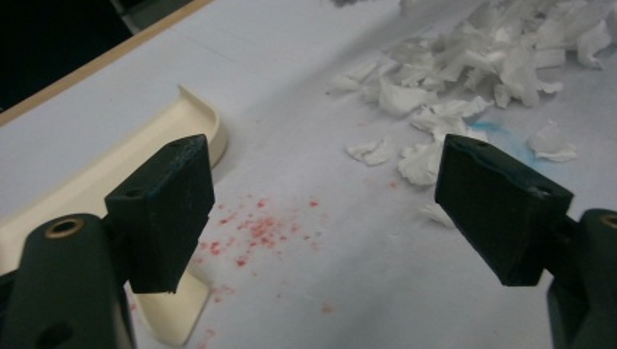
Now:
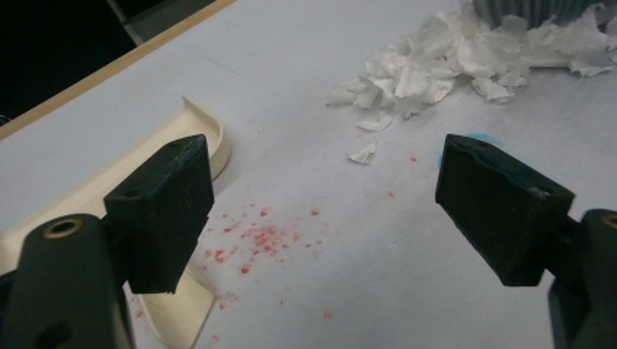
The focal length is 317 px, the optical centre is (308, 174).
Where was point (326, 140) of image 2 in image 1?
[326, 129]
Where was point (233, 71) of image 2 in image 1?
[231, 60]
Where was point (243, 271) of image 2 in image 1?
[240, 263]
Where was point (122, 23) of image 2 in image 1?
[120, 15]
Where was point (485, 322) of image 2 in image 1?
[490, 317]
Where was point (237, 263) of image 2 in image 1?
[234, 256]
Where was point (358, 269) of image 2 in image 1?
[359, 262]
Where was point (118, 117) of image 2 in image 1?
[113, 106]
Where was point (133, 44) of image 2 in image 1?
[130, 33]
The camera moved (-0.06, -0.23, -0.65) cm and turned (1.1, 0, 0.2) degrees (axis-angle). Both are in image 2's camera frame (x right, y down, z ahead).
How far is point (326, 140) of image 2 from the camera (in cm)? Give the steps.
In image 1: (326, 129)
Lens distortion: small
Corrected for the turn = (326, 129) rotated by (-1.1, 0, -0.2) degrees = (326, 135)
Parallax in y = 135 − 140 = -5 px, too small to triangulate
Depth ≈ 22.2 cm
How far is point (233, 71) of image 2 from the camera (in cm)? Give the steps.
In image 1: (231, 60)
Lens distortion: small
Corrected for the turn = (231, 60) rotated by (-1.1, 0, -0.2) degrees = (231, 67)
Parallax in y = 67 − 71 = -4 px, too small to triangulate
Depth ≈ 31.4 cm
